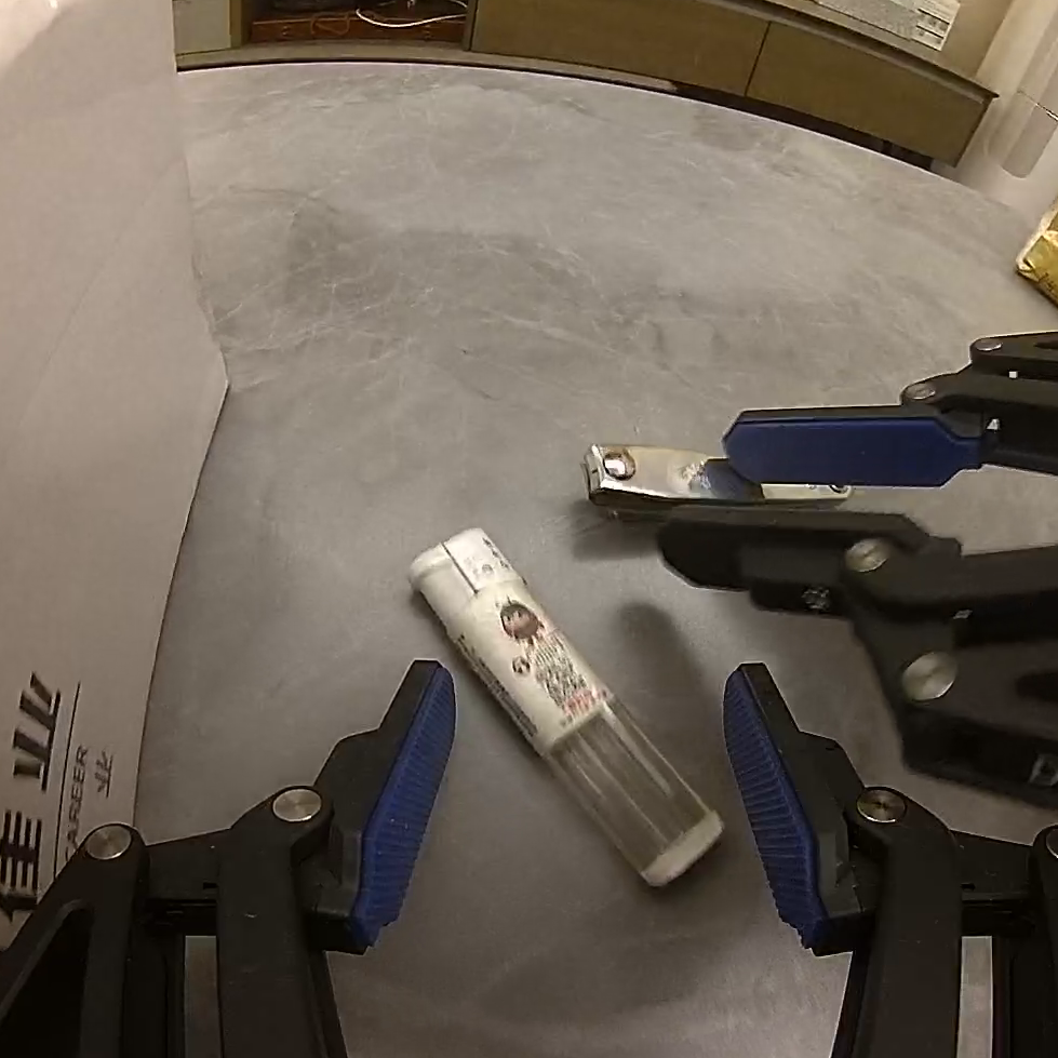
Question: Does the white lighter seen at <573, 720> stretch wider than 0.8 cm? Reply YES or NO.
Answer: YES

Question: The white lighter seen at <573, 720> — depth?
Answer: 4.7 in

